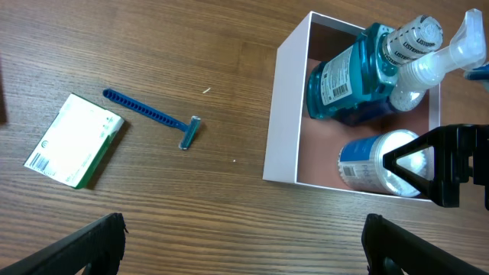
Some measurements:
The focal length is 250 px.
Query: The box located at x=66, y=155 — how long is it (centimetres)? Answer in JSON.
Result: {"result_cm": 8.5}
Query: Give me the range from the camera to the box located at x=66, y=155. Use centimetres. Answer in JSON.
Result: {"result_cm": 25.2}
